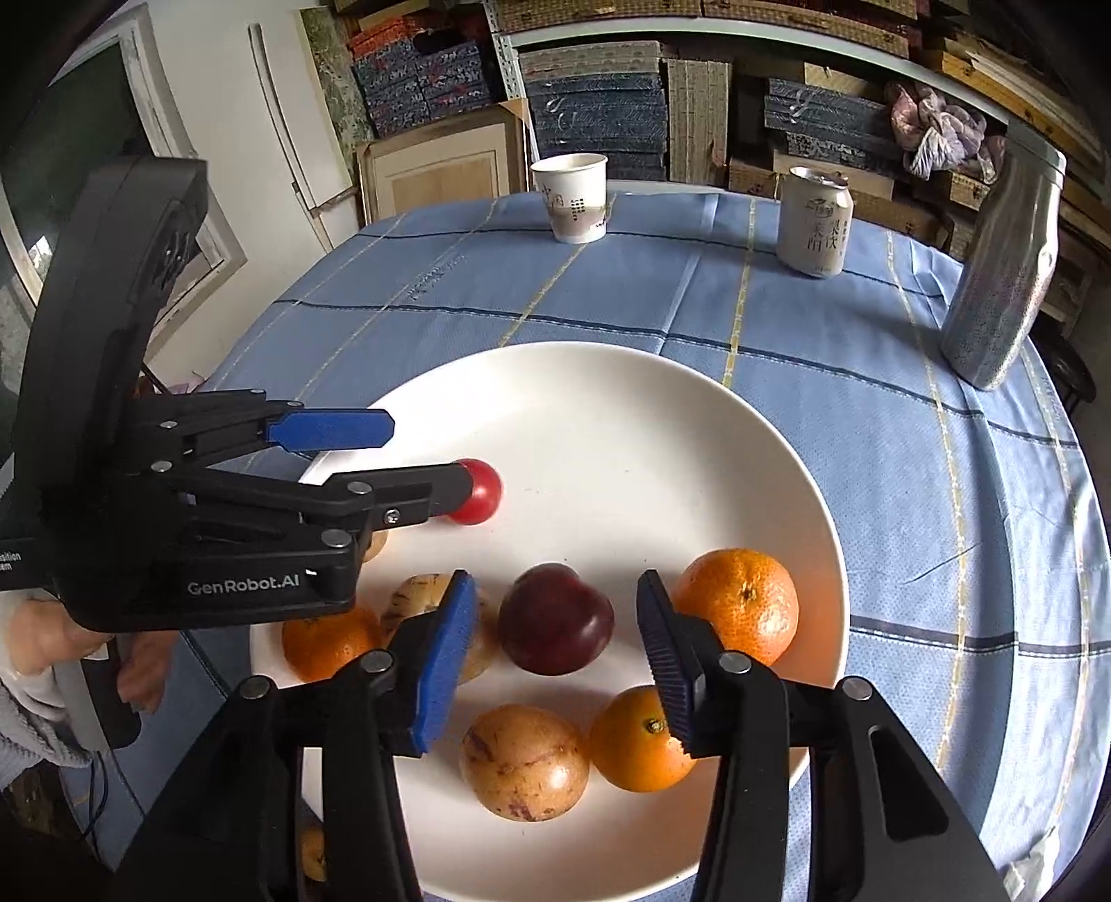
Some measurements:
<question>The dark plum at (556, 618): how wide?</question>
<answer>3.6 centimeters.</answer>
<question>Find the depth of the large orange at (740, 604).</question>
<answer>12.1 centimeters.</answer>
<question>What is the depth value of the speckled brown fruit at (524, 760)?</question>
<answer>10.8 centimeters.</answer>
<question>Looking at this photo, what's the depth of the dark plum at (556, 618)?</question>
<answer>12.7 centimeters.</answer>
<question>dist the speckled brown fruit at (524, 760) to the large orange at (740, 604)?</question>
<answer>8.2 centimeters.</answer>
